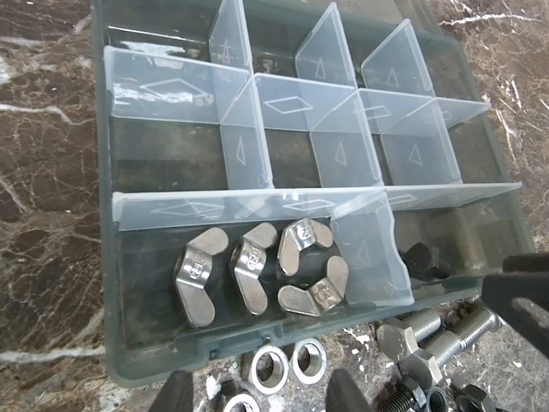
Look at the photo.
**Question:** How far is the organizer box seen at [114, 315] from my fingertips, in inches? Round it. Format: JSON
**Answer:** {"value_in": 3}

